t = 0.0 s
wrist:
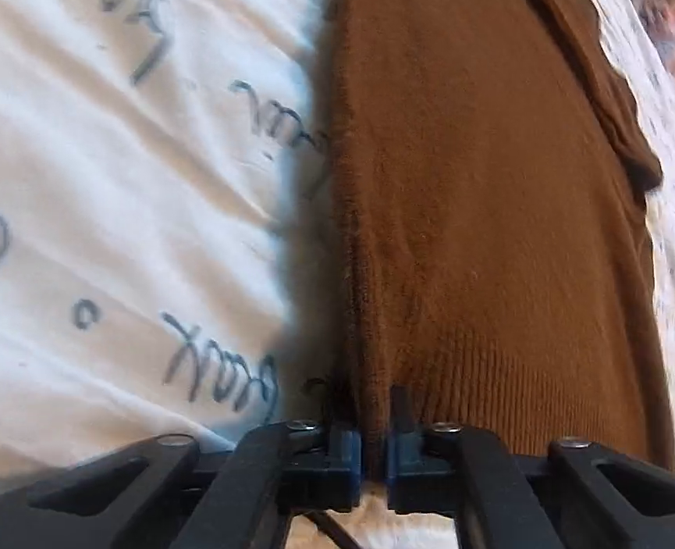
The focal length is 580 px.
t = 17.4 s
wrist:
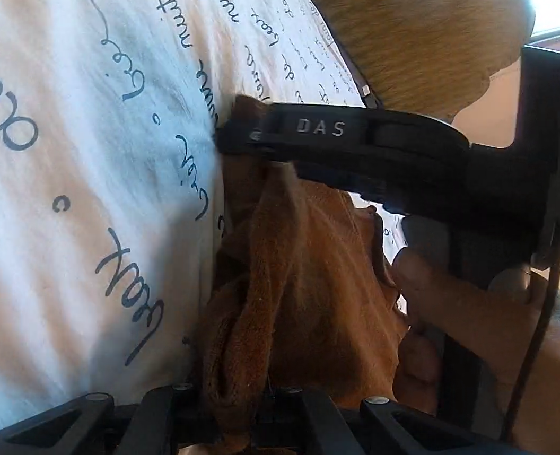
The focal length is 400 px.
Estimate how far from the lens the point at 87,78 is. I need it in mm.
119
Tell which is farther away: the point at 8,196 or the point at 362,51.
point at 362,51
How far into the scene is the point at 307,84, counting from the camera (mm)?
366
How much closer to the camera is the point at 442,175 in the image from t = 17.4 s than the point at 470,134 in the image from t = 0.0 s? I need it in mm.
84
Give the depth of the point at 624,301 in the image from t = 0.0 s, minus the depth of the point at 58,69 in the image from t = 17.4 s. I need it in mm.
242
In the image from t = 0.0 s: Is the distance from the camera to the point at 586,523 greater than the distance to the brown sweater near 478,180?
no
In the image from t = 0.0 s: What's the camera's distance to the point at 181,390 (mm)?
112
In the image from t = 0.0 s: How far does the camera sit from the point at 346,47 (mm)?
169
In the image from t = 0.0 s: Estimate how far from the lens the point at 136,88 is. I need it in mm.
117
